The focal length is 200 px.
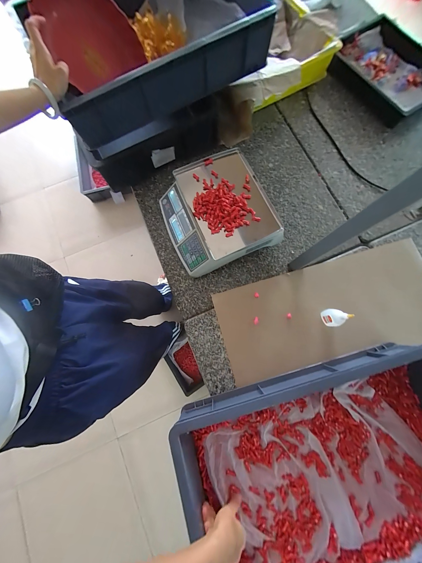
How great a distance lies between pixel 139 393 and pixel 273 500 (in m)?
1.030

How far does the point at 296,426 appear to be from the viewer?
477mm

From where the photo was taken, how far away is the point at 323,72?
29.65 inches

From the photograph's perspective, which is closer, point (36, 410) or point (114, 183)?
point (36, 410)

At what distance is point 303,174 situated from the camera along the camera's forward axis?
689mm

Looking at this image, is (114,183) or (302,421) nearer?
(302,421)

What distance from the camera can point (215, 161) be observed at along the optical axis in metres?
0.573

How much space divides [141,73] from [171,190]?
0.266m

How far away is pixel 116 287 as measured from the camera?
65.2 centimetres

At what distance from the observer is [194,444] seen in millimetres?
476

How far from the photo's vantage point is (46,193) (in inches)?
65.01

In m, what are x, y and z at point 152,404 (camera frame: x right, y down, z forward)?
(-0.365, 0.769, 1.246)

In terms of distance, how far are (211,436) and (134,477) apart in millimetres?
1156

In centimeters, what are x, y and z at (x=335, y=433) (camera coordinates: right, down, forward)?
(29.8, 36.4, 47.6)

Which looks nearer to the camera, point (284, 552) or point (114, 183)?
point (284, 552)

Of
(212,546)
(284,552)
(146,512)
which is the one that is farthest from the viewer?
(146,512)

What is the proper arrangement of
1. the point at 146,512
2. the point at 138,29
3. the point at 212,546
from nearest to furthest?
the point at 212,546, the point at 138,29, the point at 146,512

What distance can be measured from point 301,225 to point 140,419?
1.396 meters

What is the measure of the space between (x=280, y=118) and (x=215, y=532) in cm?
113.1

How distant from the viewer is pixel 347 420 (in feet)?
1.569

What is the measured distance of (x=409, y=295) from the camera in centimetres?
56.9

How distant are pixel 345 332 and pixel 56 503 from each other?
1.752m

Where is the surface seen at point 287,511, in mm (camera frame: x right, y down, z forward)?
(169, 506, 438)
